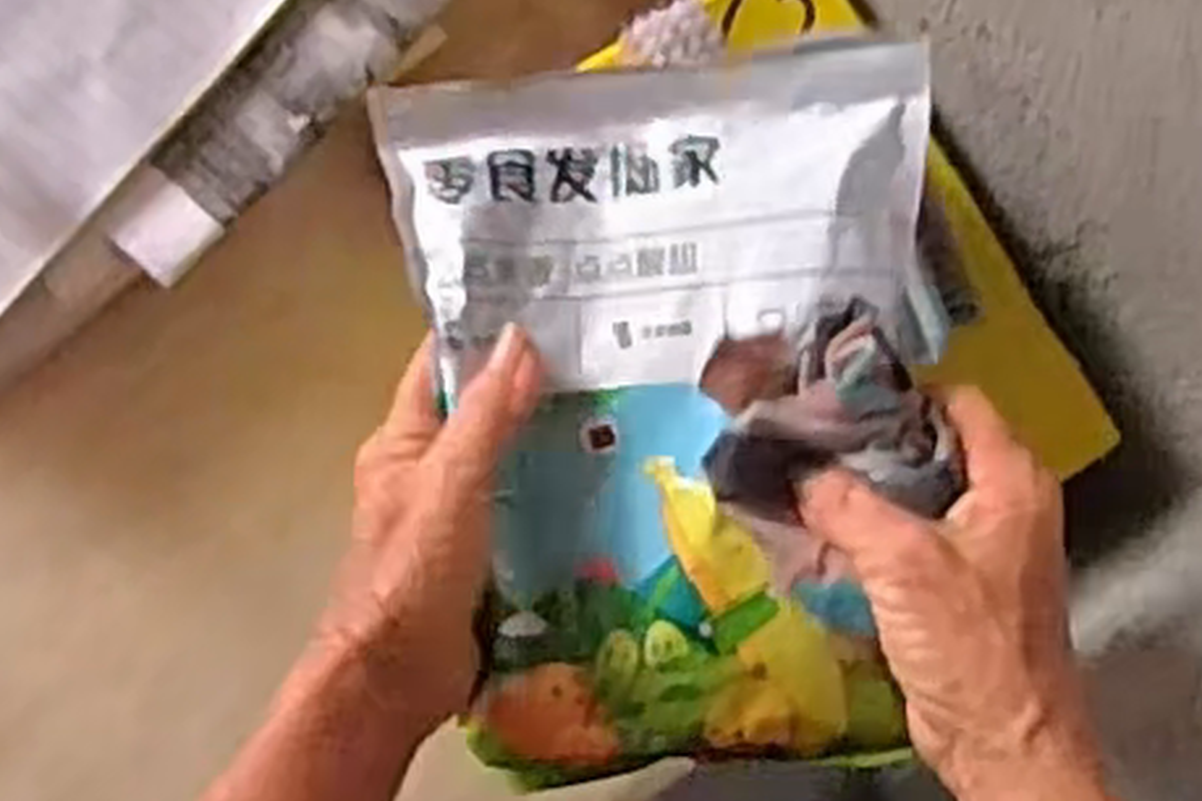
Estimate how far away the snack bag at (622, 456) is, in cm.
47.5
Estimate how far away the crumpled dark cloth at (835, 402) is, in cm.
44.4
